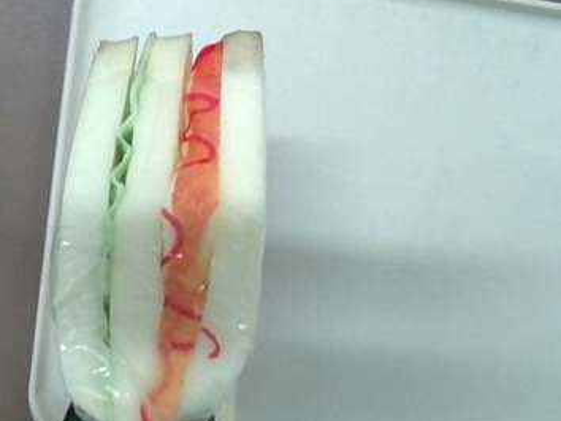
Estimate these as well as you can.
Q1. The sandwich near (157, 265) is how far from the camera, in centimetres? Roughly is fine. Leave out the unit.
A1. 14

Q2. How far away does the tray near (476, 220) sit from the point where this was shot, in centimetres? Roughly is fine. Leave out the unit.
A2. 34

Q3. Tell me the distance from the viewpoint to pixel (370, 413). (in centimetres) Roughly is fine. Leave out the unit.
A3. 35

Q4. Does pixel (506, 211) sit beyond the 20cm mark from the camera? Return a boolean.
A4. true

